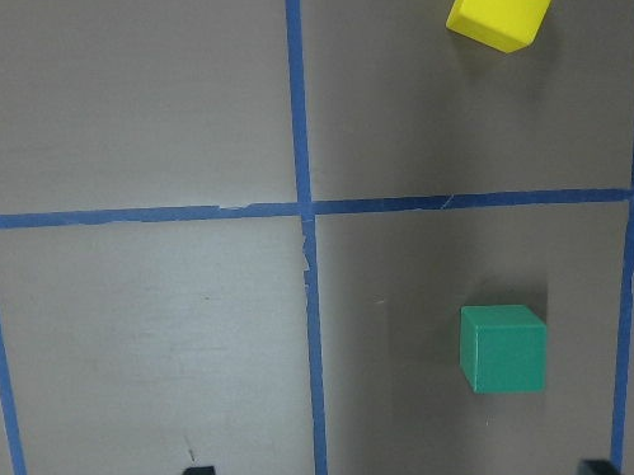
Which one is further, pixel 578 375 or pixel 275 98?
pixel 578 375

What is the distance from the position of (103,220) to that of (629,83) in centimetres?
38.6

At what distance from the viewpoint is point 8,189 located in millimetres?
433

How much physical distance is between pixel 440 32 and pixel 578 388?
0.947 feet

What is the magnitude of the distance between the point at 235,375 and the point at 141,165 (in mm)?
171

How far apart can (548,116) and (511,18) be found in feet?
0.281

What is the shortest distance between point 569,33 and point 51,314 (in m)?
0.424

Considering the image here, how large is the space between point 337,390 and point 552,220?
20.7 cm

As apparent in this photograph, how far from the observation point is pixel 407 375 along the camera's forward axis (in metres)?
0.451

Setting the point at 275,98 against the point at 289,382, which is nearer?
the point at 275,98

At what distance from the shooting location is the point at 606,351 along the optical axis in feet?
1.454

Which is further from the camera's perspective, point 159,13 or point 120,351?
point 120,351

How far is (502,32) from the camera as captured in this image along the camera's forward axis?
1.188 ft

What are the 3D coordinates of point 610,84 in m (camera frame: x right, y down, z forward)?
(0.205, -0.107, 0.408)

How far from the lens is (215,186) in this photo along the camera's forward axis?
0.428 metres

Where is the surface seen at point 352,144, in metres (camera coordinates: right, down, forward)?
(0.025, -0.066, 0.421)

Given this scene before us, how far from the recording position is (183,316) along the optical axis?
44.7 centimetres

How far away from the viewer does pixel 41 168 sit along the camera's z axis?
42.9 cm

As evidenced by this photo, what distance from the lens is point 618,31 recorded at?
40.2 centimetres

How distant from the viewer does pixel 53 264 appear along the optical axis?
1.449 ft

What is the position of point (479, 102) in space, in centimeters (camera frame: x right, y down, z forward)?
(11.4, -9.5, 41.3)
